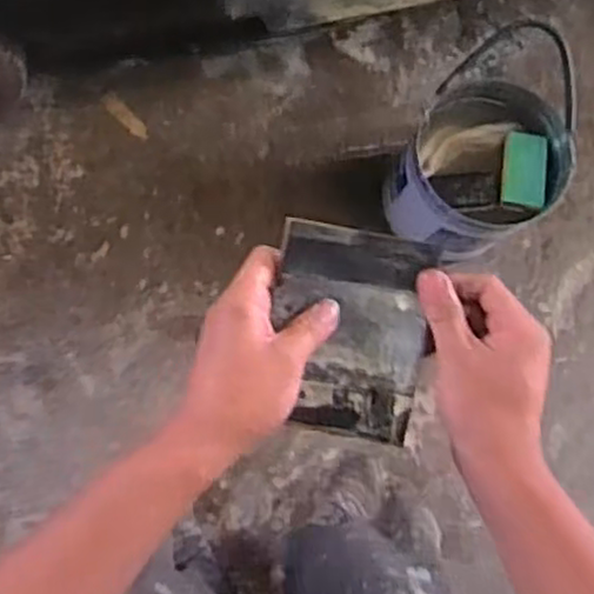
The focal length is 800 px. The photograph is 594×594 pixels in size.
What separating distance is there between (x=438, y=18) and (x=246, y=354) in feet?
4.958

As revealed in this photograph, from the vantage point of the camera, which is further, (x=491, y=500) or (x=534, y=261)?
(x=534, y=261)

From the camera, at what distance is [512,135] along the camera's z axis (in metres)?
1.479

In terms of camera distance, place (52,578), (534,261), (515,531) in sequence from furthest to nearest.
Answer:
(534,261) → (515,531) → (52,578)

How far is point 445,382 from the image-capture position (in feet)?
1.829

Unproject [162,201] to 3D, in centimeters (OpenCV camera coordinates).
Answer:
(-28.6, -20.4, 167.1)

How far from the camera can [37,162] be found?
65.16 inches

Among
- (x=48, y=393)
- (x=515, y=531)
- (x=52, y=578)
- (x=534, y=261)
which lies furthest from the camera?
(x=534, y=261)

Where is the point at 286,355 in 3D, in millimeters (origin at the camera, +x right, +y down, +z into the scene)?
(-8, 35, 518)

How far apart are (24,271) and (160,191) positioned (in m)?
0.328

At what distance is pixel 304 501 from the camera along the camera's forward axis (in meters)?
1.610

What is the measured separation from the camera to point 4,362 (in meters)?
1.617

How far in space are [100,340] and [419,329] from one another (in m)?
1.127

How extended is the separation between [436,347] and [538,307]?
1.295 meters

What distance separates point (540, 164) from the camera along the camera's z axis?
4.844ft

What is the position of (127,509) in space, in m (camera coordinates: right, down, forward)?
(-0.099, 0.120, 0.478)

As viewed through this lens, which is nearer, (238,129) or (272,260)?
(272,260)

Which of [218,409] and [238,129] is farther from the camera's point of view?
[238,129]

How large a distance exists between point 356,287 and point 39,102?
1.310 meters

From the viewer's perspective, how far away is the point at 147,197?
5.484 feet

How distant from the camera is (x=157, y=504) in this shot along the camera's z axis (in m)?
0.482

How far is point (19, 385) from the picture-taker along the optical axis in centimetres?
160.9

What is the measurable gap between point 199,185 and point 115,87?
28.5 centimetres
